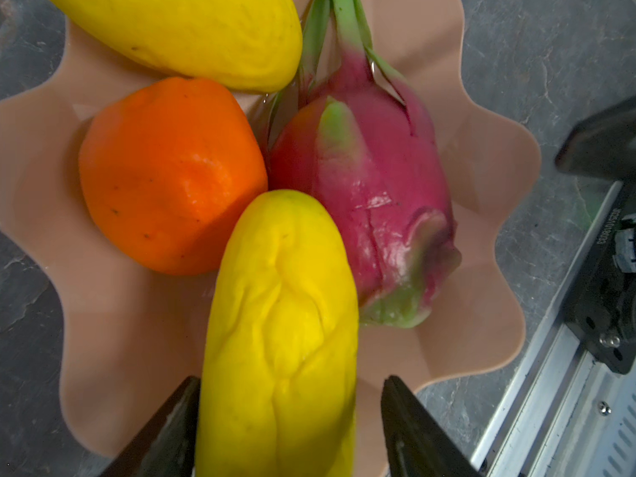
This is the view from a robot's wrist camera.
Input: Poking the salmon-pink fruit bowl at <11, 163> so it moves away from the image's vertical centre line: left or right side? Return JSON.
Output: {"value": "right"}
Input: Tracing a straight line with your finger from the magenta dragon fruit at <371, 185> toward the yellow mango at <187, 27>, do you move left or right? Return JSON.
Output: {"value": "left"}
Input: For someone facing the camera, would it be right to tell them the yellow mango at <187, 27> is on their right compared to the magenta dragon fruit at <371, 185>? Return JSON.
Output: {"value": "yes"}
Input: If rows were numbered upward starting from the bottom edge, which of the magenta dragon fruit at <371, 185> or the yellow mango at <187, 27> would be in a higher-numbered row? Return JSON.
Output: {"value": "the yellow mango"}
